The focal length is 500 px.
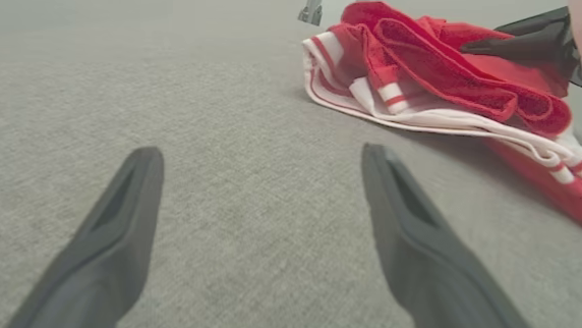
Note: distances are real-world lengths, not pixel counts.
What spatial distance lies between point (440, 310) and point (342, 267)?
103 millimetres

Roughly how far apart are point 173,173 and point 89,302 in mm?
128

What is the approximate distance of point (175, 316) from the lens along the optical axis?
0.137 m

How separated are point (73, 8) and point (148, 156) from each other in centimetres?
61.0

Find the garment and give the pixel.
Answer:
(444,82)

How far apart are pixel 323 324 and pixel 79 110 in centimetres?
14.7

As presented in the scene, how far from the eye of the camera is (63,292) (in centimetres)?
7.1

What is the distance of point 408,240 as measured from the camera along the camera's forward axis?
8.2cm

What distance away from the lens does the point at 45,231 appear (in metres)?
0.149

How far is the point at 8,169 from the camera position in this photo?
170 millimetres

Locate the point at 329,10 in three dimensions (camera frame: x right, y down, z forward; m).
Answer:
(0.088, -0.355, 1.135)

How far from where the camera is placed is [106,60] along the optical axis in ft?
0.936

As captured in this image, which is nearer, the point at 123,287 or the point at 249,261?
the point at 123,287

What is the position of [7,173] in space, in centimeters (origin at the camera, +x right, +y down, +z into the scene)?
(-9.8, 0.4, 16.8)

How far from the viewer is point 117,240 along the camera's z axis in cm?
7.9

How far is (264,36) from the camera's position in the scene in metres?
0.427

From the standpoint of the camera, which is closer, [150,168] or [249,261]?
[150,168]
